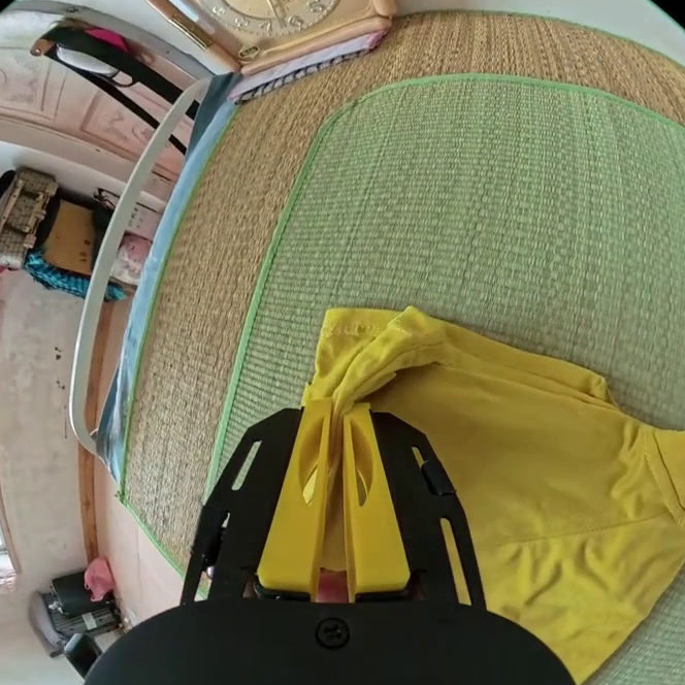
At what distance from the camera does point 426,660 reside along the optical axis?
0.092ft

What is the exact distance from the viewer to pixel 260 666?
26mm

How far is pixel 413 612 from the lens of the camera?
0.122ft

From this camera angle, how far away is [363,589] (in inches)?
1.89

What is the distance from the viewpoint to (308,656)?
2.9 cm

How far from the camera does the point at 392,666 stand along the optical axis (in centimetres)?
2.7
